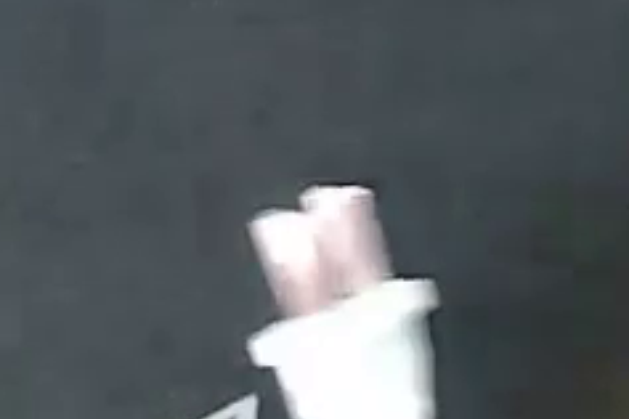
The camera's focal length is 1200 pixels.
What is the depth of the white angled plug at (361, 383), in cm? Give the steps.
Physical span ≈ 2.1 cm
Endpoints: (283, 386), (431, 382)
Span in pixels = √((431 - 283)² + (386 - 382)²) = 148 px
Distance from the camera = focal length · physical span / span in pixels = 1200 · 2.1 / 148 = 17.0 cm
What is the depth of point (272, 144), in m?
0.170
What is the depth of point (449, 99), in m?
0.171
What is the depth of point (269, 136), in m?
0.170
